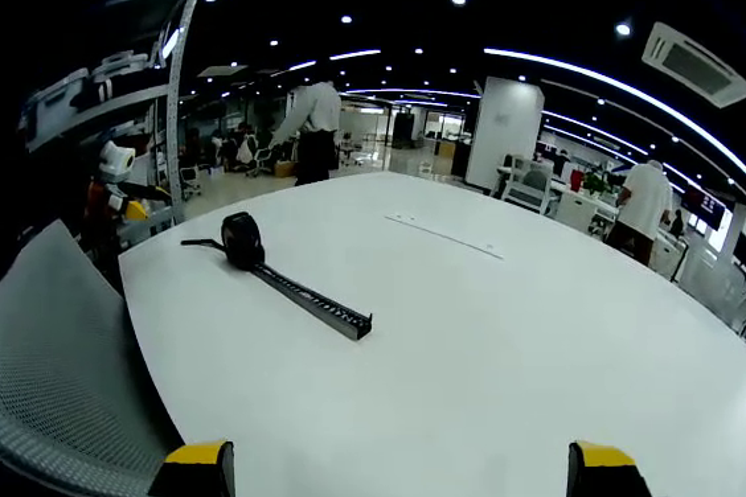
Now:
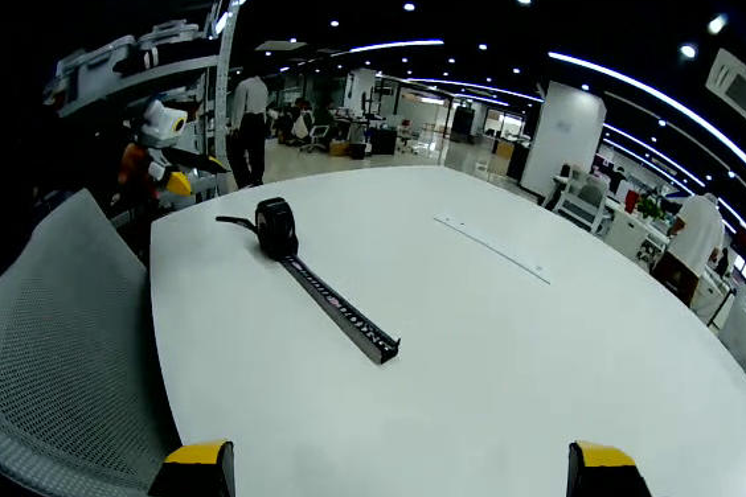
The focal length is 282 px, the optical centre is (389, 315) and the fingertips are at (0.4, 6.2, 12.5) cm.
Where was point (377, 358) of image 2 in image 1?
[353, 335]
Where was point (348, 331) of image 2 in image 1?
[322, 317]
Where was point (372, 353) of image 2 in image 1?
[348, 331]
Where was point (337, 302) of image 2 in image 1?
[309, 295]
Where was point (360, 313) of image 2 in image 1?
[332, 301]
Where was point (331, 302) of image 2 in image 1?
[303, 296]
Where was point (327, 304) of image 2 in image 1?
[299, 298]
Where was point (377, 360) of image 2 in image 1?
[354, 337]
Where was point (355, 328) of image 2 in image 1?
[329, 313]
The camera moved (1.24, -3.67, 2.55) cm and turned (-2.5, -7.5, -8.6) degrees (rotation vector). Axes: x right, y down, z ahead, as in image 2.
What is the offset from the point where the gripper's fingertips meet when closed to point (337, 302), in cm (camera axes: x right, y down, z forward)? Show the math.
Same point in image 1: (309, 295)
Lens distortion: small
With the camera's turn undone = (309, 295) rotated by (2.5, 7.5, 8.6) degrees = (352, 275)
Parallax in y = 275 - 302 = -27 px
Pixels from centre = 275 - 315 = -40 px
Depth = (focal length * move down - pixels from centre * move ahead) / parallax = (282 * (-3.67) - (-40) * 2.55) / (-27) = (-1034.94 - (-102)) / (-27) = -932.94 / (-27) = 34.6 cm
Right of the camera = (x - centre x) * depth / focal length = (337 - 389) * 34.6 / 282 = -6.4 cm
Down from the camera = (y - centre y) * depth / focal length = (302 - 315) * 34.6 / 282 = -1.6 cm
From the fingertips = (right, down, depth) - fingertips = (-6.4, -1.6, 34.6) - (0.4, 6.2, 12.5) = (-6.8, -7.8, 22.1) cm
Between the fingers? no
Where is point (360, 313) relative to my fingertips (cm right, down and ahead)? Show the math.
Same point in image 1: (332, 301)
Lens distortion: small
With the camera's turn undone = (332, 301) rotated by (2.5, 7.5, 8.6) degrees = (373, 283)
Parallax in y = 283 - 313 = -30 px
Pixels from centre = 283 - 315 = -32 px
Depth = (focal length * move down - pixels from centre * move ahead) / parallax = (282 * (-3.67) - (-32) * 2.55) / (-30) = (-1034.94 - (-81.6)) / (-30) = -953.34 / (-30) = 31.8 cm
Right of the camera = (x - centre x) * depth / focal length = (360 - 389) * 31.8 / 282 = -3.3 cm
Down from the camera = (y - centre y) * depth / focal length = (313 - 315) * 31.8 / 282 = -0.2 cm
From the fingertips = (right, down, depth) - fingertips = (-3.3, -0.2, 31.8) - (0.4, 6.2, 12.5) = (-3.7, -6.4, 19.3) cm
Between the fingers? no
